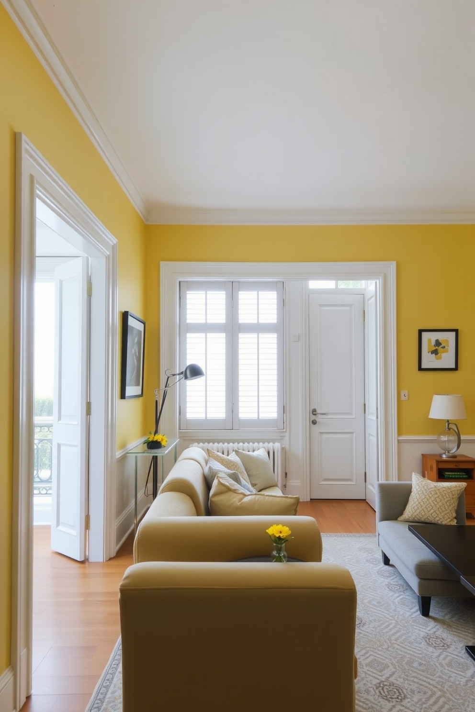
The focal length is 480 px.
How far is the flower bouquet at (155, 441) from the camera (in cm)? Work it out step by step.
Opposite edges: (144, 441), (167, 441)
Real size ≈ 19.6 cm
Apparent size = 167 - 144 = 23 px
Depth = focal length · real size / apparent size = 480 · 19.6 / 23 = 409.0 cm
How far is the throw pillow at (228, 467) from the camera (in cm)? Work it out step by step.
Opposite edges: (204, 474), (247, 474)
Real size ≈ 31.8 cm
Apparent size = 247 - 204 = 43 px
Depth = focal length · real size / apparent size = 480 · 31.8 / 43 = 355.0 cm
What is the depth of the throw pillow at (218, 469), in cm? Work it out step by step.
Opposite edges: (204, 476), (240, 476)
Real size ≈ 22.5 cm
Apparent size = 240 - 204 = 36 px
Depth = focal length · real size / apparent size = 480 · 22.5 / 36 = 300.0 cm
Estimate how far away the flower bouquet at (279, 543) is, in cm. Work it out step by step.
Opposite edges: (276, 524), (284, 562)
Real size ≈ 14.4 cm
Apparent size = √((284 - 276)² + (562 - 524)²) = 39 px
Depth = focal length · real size / apparent size = 480 · 14.4 / 39 = 177.2 cm
